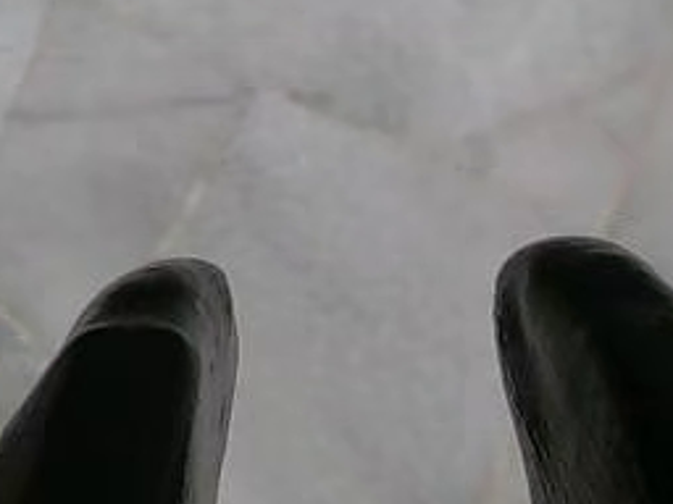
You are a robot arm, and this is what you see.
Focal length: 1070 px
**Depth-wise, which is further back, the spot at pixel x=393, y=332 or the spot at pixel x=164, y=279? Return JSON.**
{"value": "spot at pixel x=393, y=332"}

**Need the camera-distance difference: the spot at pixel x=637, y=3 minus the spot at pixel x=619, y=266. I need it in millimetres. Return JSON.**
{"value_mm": 609}

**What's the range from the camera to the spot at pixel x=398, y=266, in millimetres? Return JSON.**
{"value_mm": 671}

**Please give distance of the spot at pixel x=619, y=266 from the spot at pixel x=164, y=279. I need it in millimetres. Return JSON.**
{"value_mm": 39}

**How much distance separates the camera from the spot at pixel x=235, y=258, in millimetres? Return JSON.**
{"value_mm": 656}

